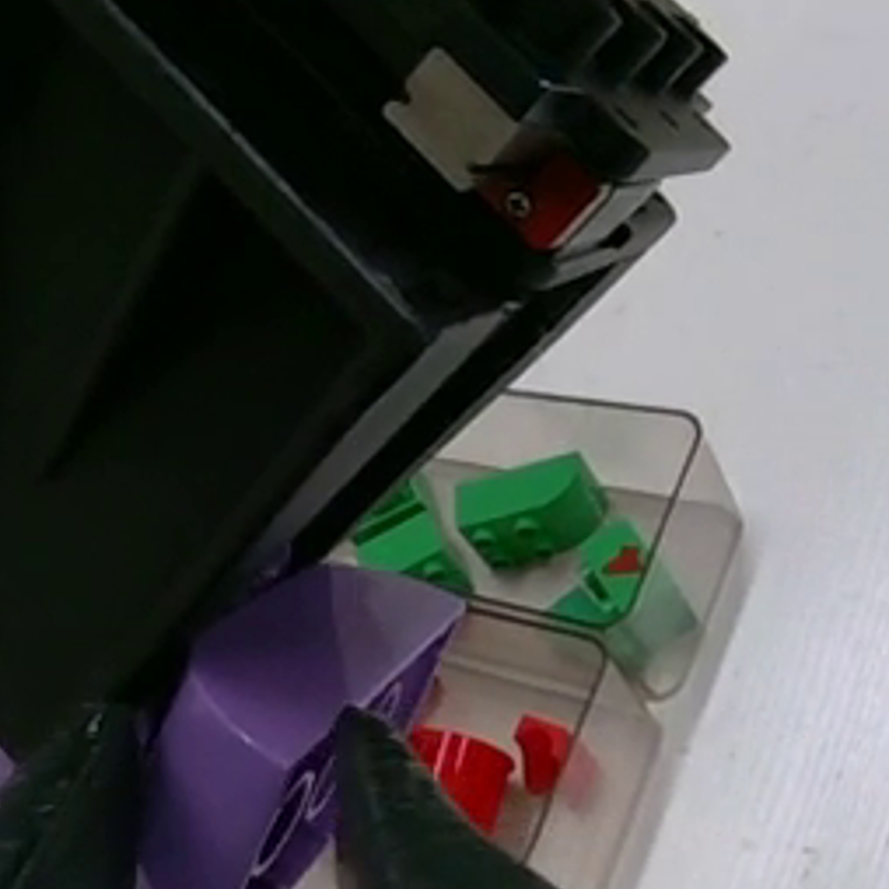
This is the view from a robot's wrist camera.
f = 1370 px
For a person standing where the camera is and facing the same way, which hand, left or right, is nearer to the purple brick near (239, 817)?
left

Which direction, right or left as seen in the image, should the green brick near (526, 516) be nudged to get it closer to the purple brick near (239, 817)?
left

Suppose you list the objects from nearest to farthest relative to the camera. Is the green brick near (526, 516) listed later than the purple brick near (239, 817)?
yes

